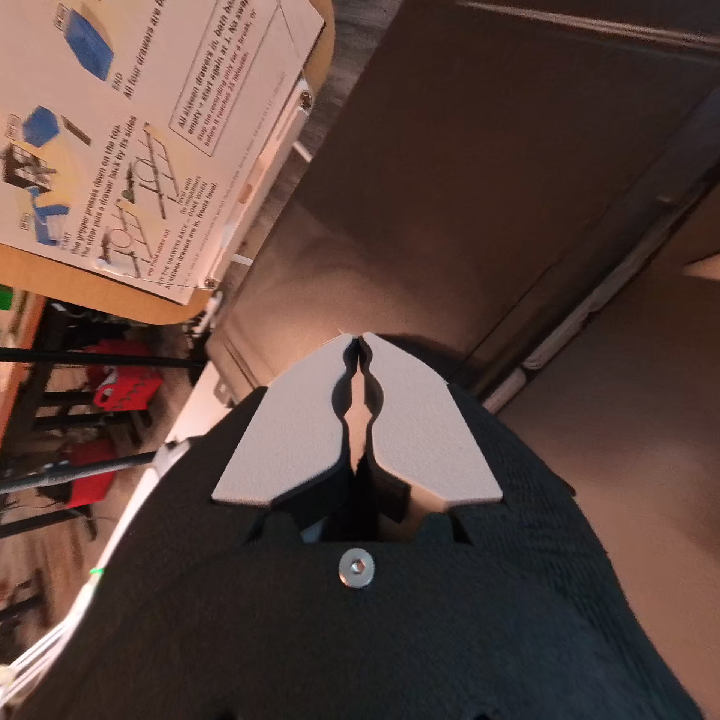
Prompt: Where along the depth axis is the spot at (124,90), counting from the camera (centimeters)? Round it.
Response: 22cm

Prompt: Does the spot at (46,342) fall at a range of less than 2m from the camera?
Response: Yep

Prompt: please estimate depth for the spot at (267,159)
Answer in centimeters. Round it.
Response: 28cm

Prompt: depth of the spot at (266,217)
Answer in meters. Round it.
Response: 0.67m

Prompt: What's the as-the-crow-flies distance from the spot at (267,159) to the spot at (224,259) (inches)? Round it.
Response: 4in

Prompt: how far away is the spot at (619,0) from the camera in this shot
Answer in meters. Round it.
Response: 0.10m

